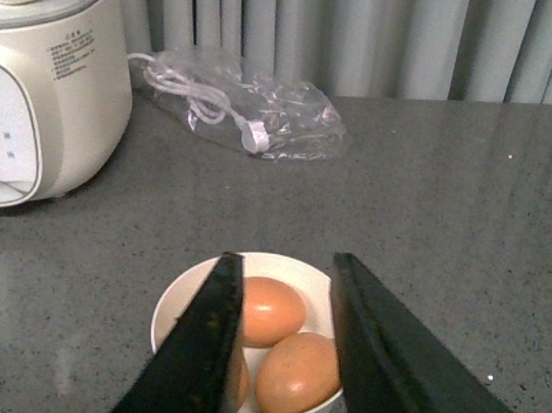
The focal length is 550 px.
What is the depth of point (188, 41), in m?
0.657
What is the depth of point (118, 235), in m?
0.444
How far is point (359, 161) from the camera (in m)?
0.550
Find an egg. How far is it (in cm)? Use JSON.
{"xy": [300, 378], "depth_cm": 28.1}
